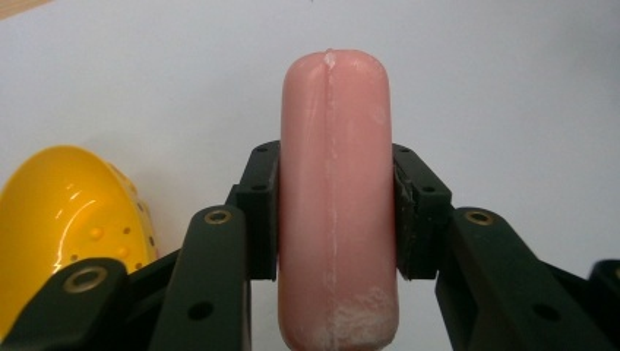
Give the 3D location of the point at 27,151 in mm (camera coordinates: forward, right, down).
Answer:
(231, -208, -18)

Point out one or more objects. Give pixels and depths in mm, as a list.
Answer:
- yellow bowl [66, 220]: 187 mm

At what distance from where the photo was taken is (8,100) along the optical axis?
245mm

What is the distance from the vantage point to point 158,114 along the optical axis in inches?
9.86

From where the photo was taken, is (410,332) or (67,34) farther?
(67,34)

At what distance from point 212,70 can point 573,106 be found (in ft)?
1.043

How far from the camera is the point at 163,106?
0.831 feet

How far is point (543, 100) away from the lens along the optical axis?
0.279m

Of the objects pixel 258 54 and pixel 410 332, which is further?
pixel 258 54

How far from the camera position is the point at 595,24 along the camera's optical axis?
0.316 metres

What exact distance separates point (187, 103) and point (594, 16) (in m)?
0.404

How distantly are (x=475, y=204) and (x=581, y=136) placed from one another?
0.122 m

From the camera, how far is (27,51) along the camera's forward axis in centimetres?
26.2

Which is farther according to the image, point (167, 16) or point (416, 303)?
point (167, 16)

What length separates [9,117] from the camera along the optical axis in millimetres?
240

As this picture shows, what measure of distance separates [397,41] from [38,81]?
0.305 meters

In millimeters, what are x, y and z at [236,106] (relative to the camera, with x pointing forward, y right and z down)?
(258, -60, -57)

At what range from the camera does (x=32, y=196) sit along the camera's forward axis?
176 millimetres
